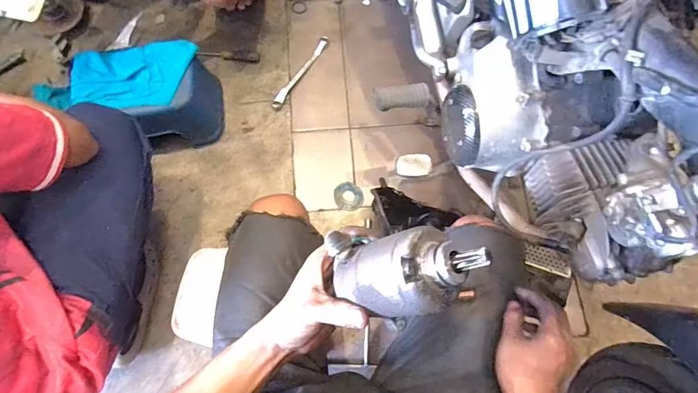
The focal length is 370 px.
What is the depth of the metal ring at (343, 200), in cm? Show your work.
Opposite edges: (333, 195), (364, 196)
Actual size across the view: about 7.1 cm
Size in the image = sqrt((364 - 333)^2 + (196 - 195)^2) = 31 px
Distance = focal length * actual size / size in the image = 370 * 7.1 / 31 = 84.7 cm
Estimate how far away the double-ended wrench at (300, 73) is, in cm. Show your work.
Opposite edges: (327, 37), (273, 108)
Actual size across the view: about 23.1 cm
Size in the image = sqrt((327 - 273)^2 + (108 - 37)^2) = 89 px
Distance = focal length * actual size / size in the image = 370 * 23.1 / 89 = 96.0 cm
